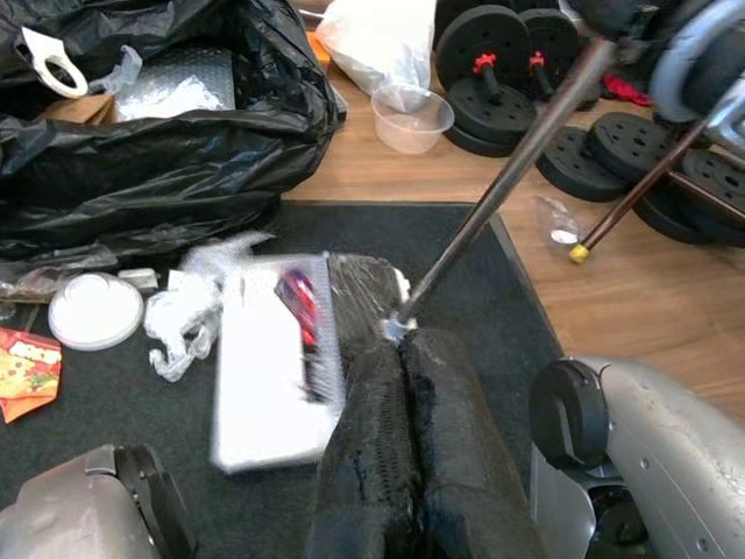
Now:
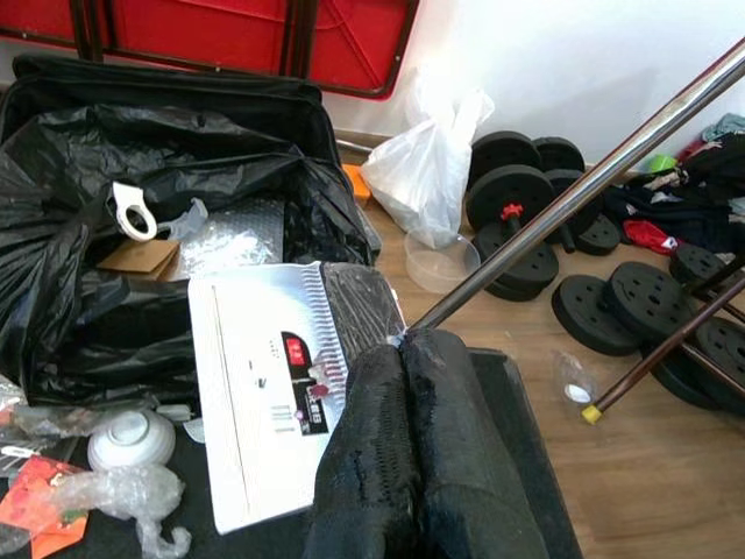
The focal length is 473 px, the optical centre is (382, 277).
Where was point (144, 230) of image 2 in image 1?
[72, 85]
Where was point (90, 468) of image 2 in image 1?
[52, 335]
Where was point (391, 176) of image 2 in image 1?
[351, 34]
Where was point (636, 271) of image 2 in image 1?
[619, 118]
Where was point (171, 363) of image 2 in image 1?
[122, 217]
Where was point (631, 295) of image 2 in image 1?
[615, 138]
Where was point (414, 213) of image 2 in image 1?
[380, 74]
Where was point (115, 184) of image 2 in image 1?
[25, 30]
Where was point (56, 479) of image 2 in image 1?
[16, 348]
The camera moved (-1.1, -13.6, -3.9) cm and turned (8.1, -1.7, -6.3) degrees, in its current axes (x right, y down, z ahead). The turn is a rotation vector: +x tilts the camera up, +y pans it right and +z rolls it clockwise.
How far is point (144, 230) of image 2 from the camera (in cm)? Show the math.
Match in image 1: (72, 85)
Lens distortion: small
With the camera's turn undone = (72, 85) rotated by (-8.1, 1.7, 6.3) degrees = (124, 132)
Parallax in y = 132 - 230 = -98 px
Pixels from centre = 132 - 277 = -145 px
Depth = (focal length · move down - pixels from centre · move ahead) / parallax = (473 · (-13.6) - (-145) · (-3.9)) / (-98) = (-6432.8 - 565.5) / (-98) = -6998.3 / (-98) = 71.4 cm
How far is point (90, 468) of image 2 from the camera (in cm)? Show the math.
Match in image 1: (52, 335)
Lens distortion: small
With the camera's turn undone = (52, 335) rotated by (-8.1, 1.7, 6.3) degrees = (57, 366)
Parallax in y = 366 - 468 = -102 px
Pixels from centre = 366 - 277 = 89 px
Depth = (focal length · move down - pixels from centre · move ahead) / parallax = (473 · (-13.6) - 89 · (-3.9)) / (-102) = (-6432.8 - (-347.1)) / (-102) = -6085.7 / (-102) = 59.7 cm
